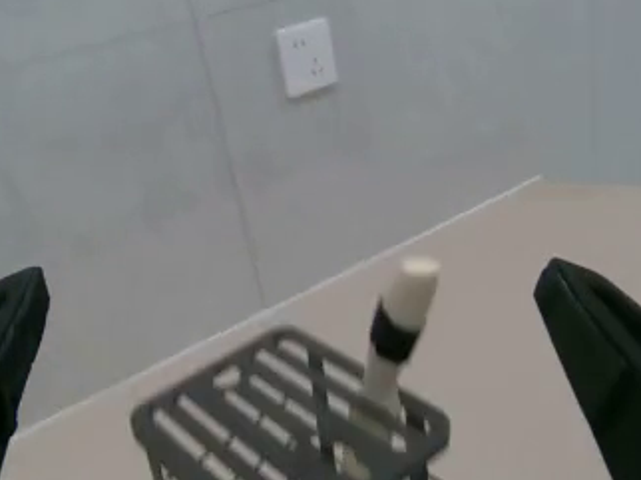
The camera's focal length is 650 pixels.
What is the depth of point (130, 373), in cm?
82.5
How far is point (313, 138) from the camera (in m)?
0.897
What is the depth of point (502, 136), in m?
1.110
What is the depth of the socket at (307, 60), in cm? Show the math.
Physical size ≈ 8.9 cm
Edges: (300, 23), (314, 93)
Apparent size = √((314 - 300)² + (93 - 23)²) = 71 px
Distance from the camera = focal length × physical size / apparent size = 650 × 8.9 / 71 = 81.5 cm
